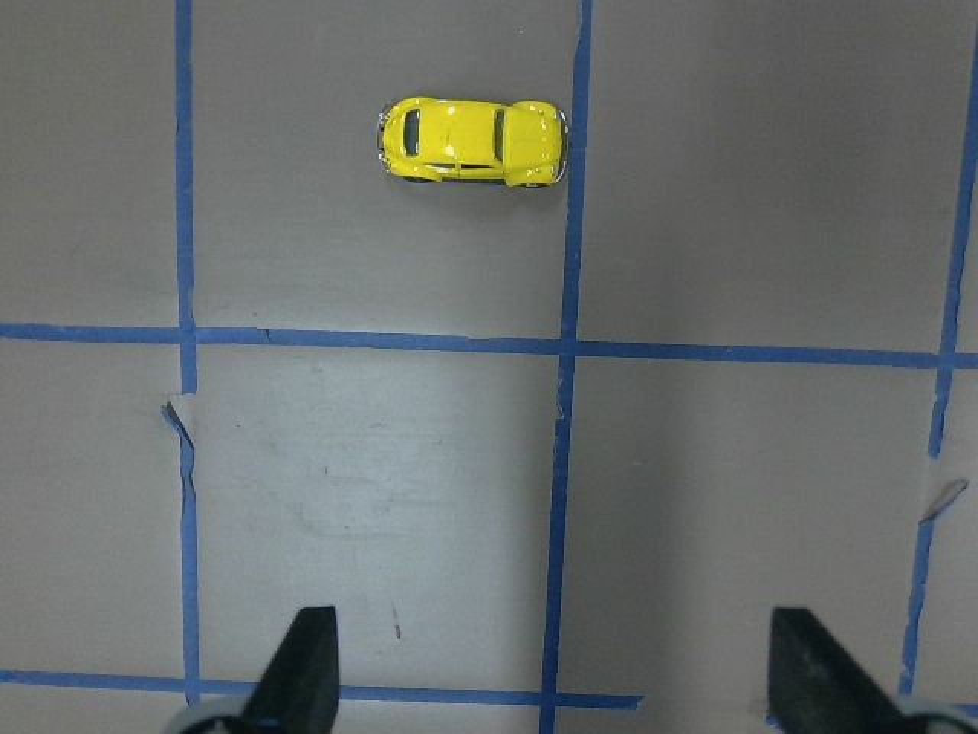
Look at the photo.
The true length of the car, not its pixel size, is 4 inches.
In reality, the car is 2 inches wide.
